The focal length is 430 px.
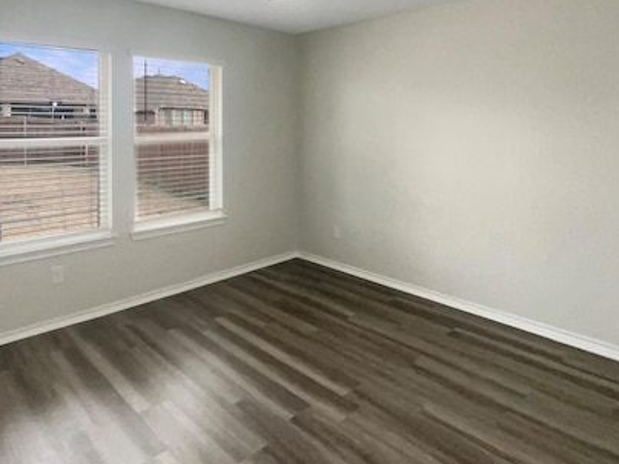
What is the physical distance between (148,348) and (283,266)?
2.07 metres

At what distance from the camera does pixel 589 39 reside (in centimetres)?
303

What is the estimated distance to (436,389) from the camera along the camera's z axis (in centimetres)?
268

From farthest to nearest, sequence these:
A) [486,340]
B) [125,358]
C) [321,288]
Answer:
[321,288]
[486,340]
[125,358]

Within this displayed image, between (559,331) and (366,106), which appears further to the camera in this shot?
(366,106)

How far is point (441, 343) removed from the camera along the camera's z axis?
3241mm

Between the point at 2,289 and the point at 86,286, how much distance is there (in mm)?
600

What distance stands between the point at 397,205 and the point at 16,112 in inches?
128

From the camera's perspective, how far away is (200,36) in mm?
3773

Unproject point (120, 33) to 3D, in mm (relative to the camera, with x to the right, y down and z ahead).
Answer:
(-1504, -1574, 3210)

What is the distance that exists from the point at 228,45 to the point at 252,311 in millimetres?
2508

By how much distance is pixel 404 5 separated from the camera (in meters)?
3.60

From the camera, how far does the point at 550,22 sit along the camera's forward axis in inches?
124

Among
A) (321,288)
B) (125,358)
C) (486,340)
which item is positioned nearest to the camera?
(125,358)

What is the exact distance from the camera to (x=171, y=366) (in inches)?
107

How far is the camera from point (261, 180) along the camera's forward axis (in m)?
4.60

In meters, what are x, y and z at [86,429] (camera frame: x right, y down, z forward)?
(-1.13, 0.99, 2.09)

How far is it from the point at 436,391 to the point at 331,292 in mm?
1577

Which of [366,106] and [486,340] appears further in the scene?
[366,106]

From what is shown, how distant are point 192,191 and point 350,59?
2027mm

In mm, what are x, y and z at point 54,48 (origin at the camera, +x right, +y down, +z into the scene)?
(-1876, -1347, 2921)

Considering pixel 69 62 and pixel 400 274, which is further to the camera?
pixel 400 274

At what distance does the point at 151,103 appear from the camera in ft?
11.7
